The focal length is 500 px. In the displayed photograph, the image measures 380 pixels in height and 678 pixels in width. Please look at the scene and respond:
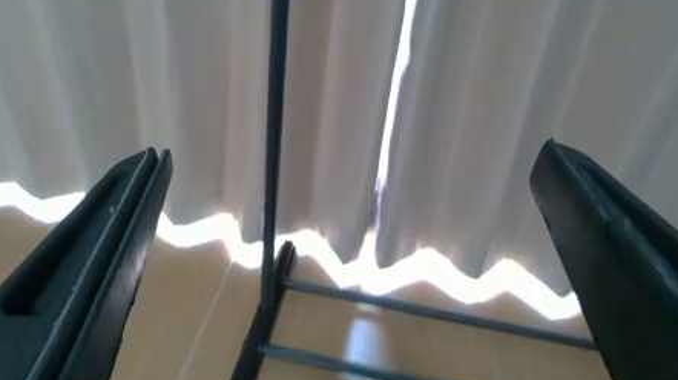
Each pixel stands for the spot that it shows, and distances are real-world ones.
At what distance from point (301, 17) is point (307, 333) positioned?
1.896ft

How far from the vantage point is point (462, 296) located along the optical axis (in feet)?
3.495

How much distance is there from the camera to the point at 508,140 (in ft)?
2.893

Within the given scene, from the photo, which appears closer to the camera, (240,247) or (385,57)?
(385,57)

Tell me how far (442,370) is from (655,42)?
636 millimetres

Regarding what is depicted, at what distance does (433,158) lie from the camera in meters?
0.915

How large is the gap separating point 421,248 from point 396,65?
0.383 metres

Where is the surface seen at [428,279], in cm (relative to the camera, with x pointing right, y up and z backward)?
(18.8, -18.9, -106.4)

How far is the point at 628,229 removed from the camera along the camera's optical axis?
0.161 metres

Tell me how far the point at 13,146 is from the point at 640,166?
1287mm

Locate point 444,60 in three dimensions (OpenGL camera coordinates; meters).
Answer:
(0.170, 0.211, -0.817)

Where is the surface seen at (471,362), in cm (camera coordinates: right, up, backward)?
(24.7, -32.2, -94.5)

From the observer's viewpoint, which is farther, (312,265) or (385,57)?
(312,265)

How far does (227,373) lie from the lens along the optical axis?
0.883 meters

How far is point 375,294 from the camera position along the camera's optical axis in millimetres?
1056

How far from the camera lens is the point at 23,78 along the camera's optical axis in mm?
1019

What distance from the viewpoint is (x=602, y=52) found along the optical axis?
75.9 cm

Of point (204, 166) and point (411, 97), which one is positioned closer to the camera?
point (411, 97)

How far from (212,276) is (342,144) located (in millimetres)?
400

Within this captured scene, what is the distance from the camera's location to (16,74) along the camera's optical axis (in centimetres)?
101.4

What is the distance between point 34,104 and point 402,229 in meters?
0.836
